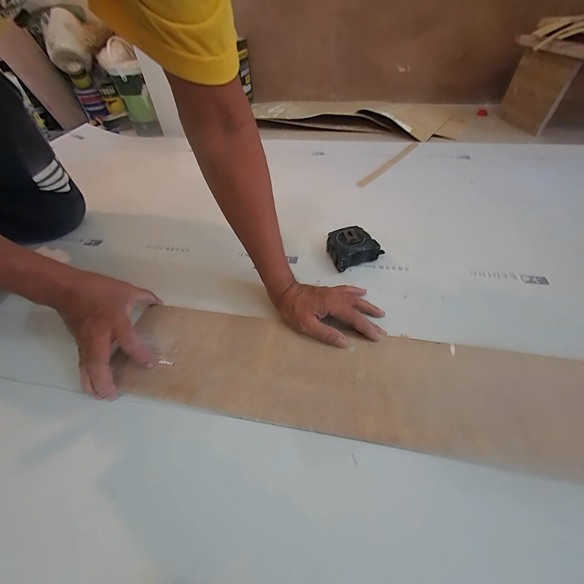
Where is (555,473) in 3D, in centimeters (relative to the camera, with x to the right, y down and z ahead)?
(26.5, 18.2, 27.2)

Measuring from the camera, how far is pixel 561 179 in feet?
2.397

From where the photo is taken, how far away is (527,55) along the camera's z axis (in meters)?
0.934

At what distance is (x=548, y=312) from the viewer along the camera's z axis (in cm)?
51.1

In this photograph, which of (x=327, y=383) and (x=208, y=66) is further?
(x=327, y=383)

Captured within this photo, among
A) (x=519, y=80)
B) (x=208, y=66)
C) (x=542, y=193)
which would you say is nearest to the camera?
(x=208, y=66)

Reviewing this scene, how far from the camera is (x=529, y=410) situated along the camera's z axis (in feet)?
1.019

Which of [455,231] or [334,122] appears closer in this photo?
[455,231]

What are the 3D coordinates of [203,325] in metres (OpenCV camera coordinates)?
(-0.132, 0.050, 0.406)

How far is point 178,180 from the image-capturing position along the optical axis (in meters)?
1.038

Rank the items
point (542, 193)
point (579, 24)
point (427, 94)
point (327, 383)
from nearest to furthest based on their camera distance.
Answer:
point (327, 383)
point (542, 193)
point (579, 24)
point (427, 94)

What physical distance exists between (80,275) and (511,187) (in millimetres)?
988

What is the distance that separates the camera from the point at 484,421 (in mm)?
309

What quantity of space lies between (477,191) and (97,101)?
59.18 inches

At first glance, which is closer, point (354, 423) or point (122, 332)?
point (354, 423)

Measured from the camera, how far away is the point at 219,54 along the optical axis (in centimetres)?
23.8

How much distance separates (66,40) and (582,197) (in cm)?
180.4

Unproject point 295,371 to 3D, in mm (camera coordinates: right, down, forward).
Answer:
(5, 104, 355)

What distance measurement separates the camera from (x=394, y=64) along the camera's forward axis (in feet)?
3.852

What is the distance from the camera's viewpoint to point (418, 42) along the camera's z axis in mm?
1119

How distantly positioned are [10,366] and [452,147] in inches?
44.51

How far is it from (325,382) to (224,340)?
0.151 m

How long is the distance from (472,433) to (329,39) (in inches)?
59.14
